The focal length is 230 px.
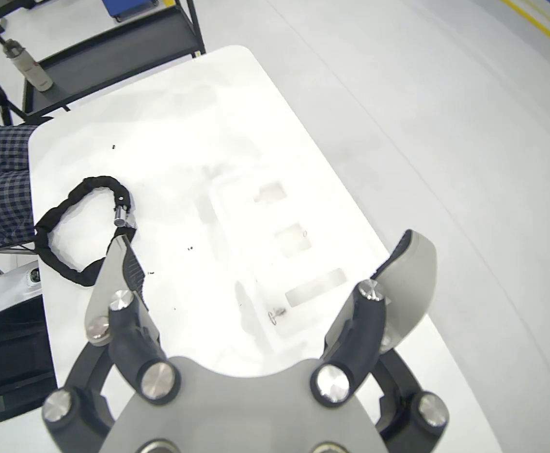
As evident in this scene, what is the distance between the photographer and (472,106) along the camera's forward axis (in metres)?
1.313

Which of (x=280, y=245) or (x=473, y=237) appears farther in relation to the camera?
(x=473, y=237)

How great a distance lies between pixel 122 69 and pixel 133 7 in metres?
1.321

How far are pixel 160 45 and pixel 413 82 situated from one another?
1.413m

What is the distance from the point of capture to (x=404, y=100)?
133.6cm

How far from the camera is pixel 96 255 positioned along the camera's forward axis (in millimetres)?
399

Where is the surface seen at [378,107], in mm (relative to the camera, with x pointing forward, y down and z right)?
(1323, -683, 586)

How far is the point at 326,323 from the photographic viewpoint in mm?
343

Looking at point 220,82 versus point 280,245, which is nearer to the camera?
point 280,245

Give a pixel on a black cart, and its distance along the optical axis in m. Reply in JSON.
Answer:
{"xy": [121, 44], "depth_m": 0.914}

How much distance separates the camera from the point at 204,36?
1.606 meters

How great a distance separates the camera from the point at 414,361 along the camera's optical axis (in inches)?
14.02

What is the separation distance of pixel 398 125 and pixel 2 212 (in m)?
1.661

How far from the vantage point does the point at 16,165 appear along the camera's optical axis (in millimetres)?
549

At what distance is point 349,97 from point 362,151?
1.292ft

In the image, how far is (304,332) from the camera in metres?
0.337

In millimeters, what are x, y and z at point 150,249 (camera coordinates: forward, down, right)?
(406, 41, -230)

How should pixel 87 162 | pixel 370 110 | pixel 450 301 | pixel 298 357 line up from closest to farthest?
pixel 298 357
pixel 87 162
pixel 450 301
pixel 370 110
